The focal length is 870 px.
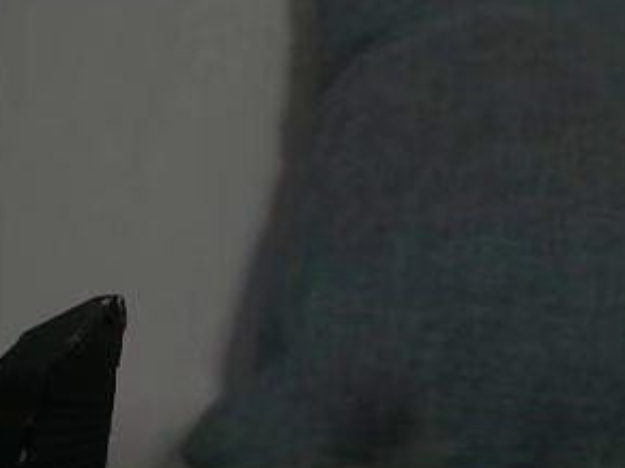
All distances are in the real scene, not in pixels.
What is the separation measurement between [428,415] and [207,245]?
16.2 centimetres

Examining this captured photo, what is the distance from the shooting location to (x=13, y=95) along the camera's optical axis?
0.41 metres

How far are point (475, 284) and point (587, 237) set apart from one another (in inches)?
1.19

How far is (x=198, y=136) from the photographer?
0.38 m

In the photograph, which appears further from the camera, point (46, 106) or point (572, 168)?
point (46, 106)

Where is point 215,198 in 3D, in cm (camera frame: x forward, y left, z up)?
(36.4, 4.1, 1.5)

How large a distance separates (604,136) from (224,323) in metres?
0.16

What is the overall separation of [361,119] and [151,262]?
137mm

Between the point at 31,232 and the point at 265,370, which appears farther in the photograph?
the point at 31,232

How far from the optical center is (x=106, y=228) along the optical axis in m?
0.36

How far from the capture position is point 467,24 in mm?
258

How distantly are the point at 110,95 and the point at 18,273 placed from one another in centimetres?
9.9

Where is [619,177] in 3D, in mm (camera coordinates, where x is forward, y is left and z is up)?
(222, -78, 14)

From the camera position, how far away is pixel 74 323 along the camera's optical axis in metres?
0.10

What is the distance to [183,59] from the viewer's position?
0.41 meters

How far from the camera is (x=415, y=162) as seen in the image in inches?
9.03

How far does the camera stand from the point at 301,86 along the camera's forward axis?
39.9cm

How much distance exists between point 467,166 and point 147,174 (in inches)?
7.27

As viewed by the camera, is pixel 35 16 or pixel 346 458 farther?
pixel 35 16

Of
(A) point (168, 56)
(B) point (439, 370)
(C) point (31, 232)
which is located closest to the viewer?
(B) point (439, 370)

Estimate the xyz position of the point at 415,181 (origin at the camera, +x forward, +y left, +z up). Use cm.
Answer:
(22.6, -2.6, 1.4)

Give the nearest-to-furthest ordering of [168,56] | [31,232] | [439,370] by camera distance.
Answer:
1. [439,370]
2. [31,232]
3. [168,56]

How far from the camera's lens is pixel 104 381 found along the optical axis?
0.345 ft
